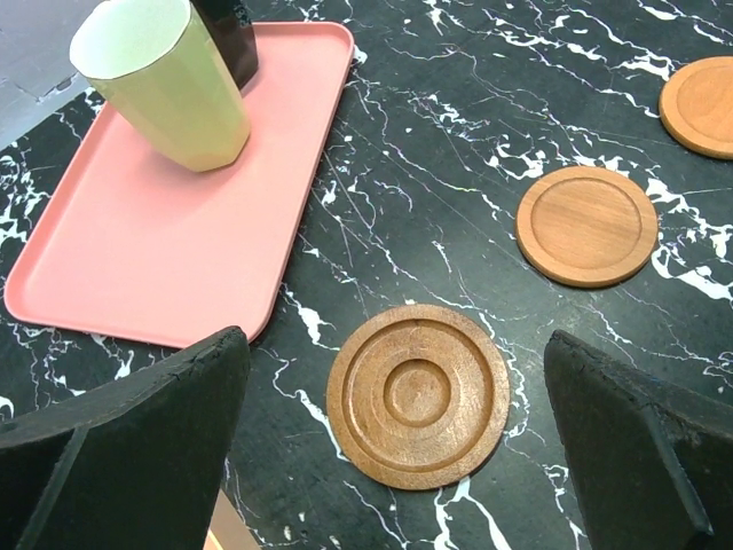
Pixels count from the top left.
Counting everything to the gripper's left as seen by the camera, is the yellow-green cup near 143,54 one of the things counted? Yes.
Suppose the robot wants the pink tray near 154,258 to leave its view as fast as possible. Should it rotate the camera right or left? Right.
